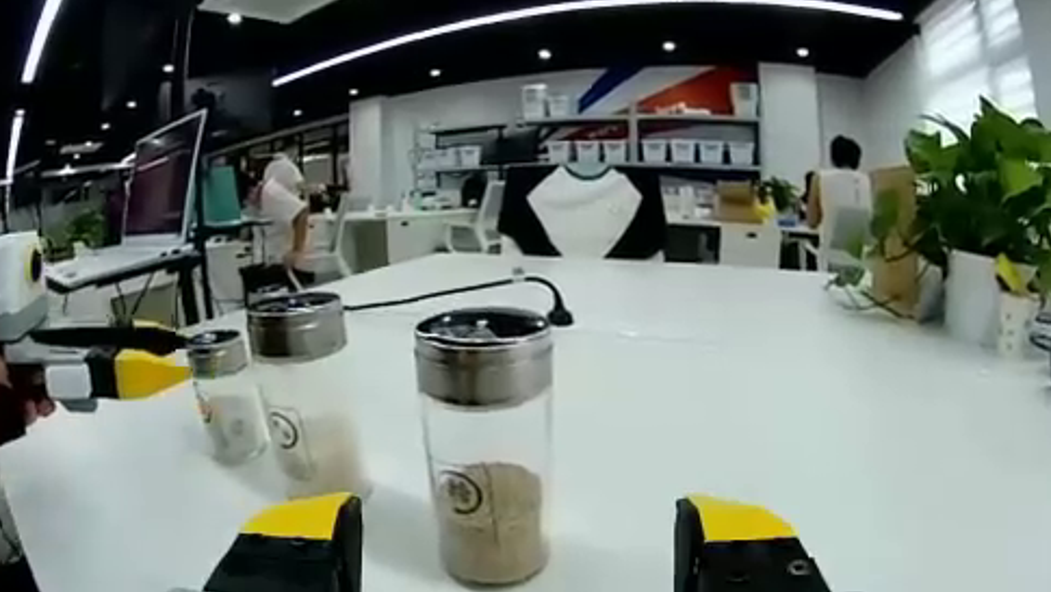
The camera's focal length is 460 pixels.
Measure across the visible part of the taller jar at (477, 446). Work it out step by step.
True size: about 5.0 cm
Edge pixels: (425, 446), (551, 446)
Apparent size = 551 - 425 = 126 px
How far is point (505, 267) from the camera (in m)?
1.05
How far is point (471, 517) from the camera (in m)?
0.17
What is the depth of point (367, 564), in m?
0.19
